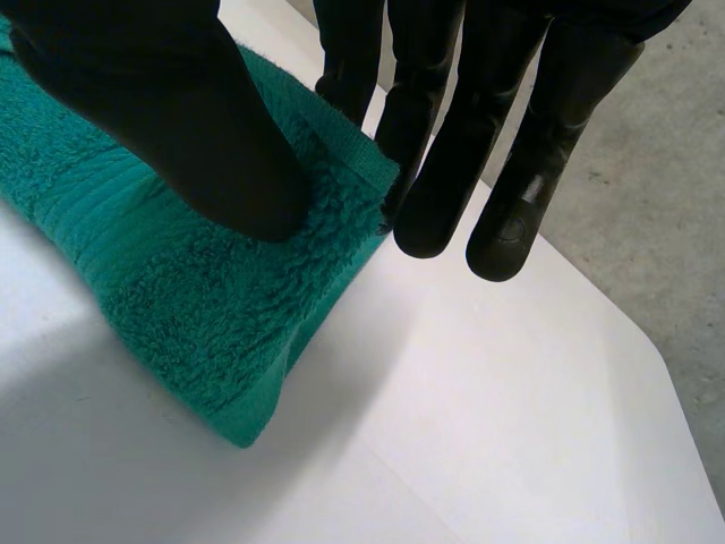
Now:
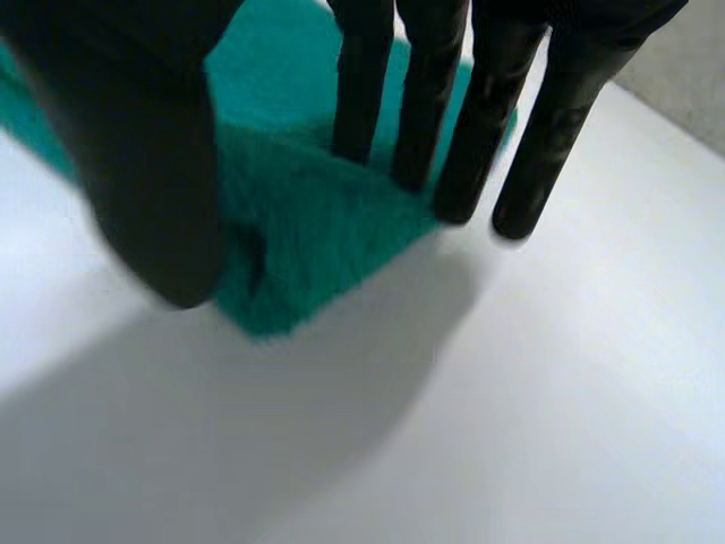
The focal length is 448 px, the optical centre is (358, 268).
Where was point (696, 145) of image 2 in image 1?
[540, 240]
